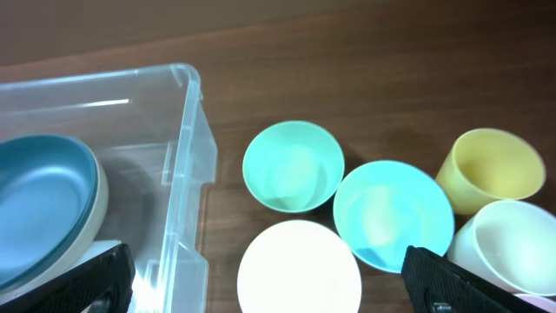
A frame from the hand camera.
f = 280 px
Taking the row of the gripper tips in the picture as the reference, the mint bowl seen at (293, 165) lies above it.
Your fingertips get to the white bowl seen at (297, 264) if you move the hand 2.4 centimeters right, 17.6 centimeters down and 16.9 centimeters forward.
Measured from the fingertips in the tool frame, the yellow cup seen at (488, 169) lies 23.7 centimeters right, 7.3 centimeters down and 20.8 centimeters forward.
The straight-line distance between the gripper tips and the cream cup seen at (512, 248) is 31.4 centimeters.
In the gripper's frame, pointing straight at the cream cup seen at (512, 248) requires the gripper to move down.
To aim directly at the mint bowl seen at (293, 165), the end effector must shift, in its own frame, down.
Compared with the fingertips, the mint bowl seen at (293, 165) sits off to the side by 2.2 centimeters right.
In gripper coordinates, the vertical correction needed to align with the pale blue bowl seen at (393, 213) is 13.1 centimeters down.
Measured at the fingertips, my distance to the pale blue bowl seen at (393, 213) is 28.2 centimeters.
